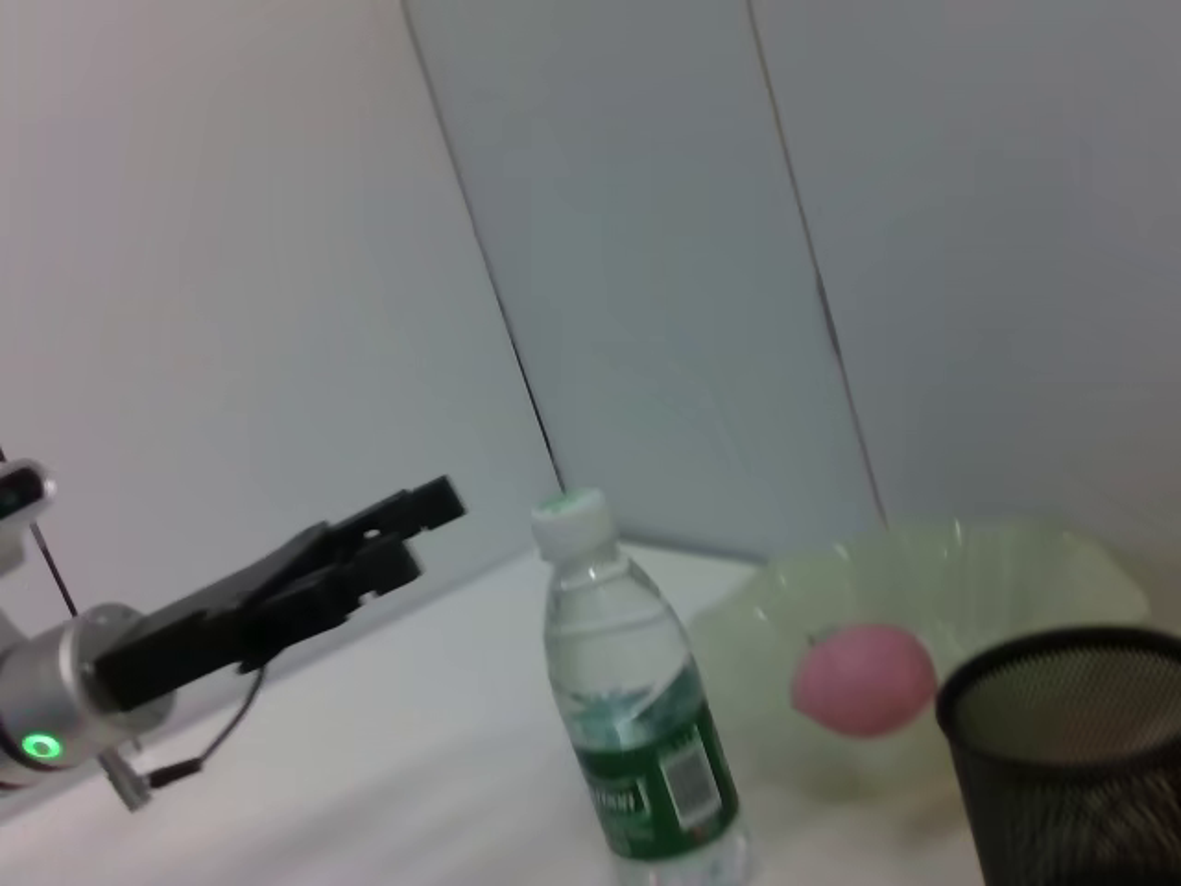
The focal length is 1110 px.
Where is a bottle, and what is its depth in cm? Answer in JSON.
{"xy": [637, 741], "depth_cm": 44.2}
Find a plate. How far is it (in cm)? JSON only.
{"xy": [960, 563], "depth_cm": 60.3}
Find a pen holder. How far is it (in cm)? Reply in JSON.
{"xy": [1071, 741], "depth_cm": 38.2}
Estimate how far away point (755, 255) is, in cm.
68.0
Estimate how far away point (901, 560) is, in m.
0.62
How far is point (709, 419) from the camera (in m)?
0.78
